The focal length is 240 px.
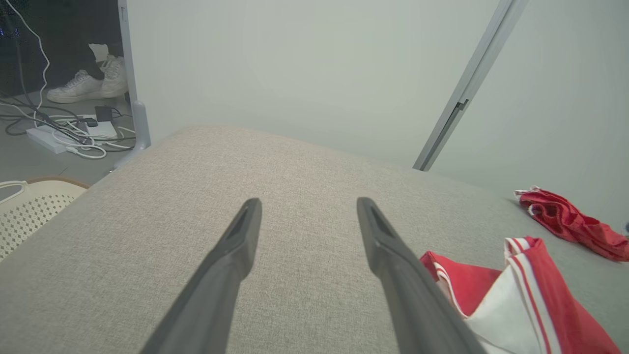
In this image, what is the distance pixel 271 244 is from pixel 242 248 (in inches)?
7.68

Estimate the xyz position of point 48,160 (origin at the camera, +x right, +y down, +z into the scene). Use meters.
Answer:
(-1.011, -0.051, 0.884)

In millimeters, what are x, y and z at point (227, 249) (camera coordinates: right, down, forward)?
(-27, 24, 77)

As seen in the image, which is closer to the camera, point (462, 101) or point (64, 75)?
point (462, 101)

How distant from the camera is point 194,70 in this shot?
2.409 ft

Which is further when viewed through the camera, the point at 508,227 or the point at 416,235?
the point at 508,227

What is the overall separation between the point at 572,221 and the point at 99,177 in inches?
52.01

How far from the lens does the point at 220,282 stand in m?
0.068

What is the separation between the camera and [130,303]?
0.196 meters

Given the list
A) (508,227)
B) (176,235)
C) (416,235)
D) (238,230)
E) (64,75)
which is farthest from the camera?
(64,75)

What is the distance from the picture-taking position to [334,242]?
284 mm

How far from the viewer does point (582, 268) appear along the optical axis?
355 mm

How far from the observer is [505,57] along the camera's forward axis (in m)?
0.658

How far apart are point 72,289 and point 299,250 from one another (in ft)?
0.660

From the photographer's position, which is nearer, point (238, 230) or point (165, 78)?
point (238, 230)

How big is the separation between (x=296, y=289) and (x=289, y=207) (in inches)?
4.41

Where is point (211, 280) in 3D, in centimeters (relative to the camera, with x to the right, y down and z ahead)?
(-2.8, 3.0, 6.7)

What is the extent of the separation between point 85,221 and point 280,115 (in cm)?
60.2

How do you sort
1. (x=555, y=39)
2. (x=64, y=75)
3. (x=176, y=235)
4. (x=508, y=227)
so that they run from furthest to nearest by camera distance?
(x=64, y=75)
(x=555, y=39)
(x=508, y=227)
(x=176, y=235)

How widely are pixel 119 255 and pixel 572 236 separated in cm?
67.6

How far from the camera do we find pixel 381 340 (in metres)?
0.212

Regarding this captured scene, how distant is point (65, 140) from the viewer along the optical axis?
952 mm

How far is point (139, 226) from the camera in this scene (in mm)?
256
